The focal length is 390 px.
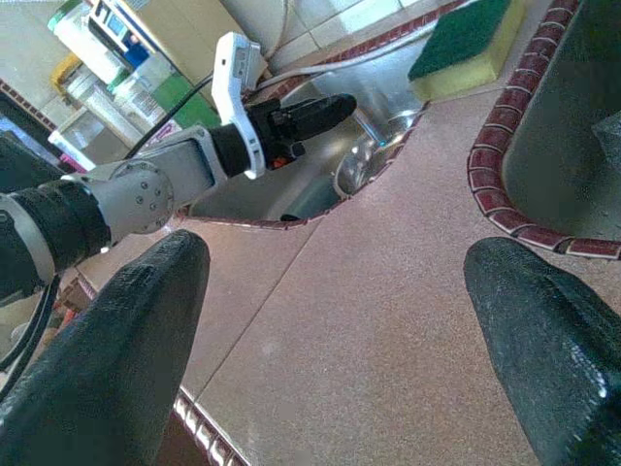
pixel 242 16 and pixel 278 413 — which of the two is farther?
pixel 242 16

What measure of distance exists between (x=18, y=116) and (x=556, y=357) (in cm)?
128.9

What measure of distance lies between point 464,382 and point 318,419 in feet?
0.23

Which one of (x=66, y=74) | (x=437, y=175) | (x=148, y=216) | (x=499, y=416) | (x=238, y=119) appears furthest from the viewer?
(x=66, y=74)

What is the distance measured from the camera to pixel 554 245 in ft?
0.53

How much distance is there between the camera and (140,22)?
2.047 feet

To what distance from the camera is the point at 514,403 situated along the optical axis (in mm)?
79

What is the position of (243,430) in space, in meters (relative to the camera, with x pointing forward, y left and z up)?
(0.204, 0.036, -0.105)

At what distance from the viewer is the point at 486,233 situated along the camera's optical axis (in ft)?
0.61

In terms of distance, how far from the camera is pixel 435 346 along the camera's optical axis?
165 mm

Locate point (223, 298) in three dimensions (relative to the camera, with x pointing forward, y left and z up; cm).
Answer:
(31.0, 6.9, -5.5)

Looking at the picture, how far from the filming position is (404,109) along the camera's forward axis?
22.56 inches

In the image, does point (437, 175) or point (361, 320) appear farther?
point (437, 175)

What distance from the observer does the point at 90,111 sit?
966mm

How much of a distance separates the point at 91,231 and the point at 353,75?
0.45m

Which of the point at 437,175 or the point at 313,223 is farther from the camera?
the point at 313,223

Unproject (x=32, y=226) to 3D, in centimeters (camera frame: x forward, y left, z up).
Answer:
(22.1, 15.8, 0.2)

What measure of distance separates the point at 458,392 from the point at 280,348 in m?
0.11

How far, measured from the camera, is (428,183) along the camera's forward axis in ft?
0.79

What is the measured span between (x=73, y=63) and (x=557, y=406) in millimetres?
1170

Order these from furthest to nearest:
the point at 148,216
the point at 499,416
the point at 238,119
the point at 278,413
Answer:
the point at 238,119
the point at 148,216
the point at 278,413
the point at 499,416

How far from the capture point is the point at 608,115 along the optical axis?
31.9cm

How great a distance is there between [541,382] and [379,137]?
578 mm
